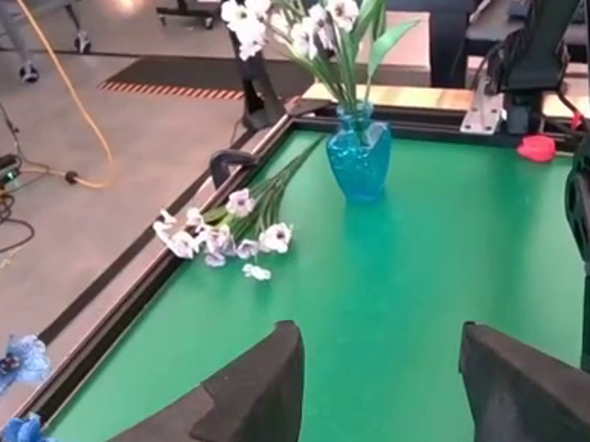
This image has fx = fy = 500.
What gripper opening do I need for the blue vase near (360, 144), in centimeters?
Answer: 8
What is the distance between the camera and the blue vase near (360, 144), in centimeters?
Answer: 61
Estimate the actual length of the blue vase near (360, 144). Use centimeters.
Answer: 13
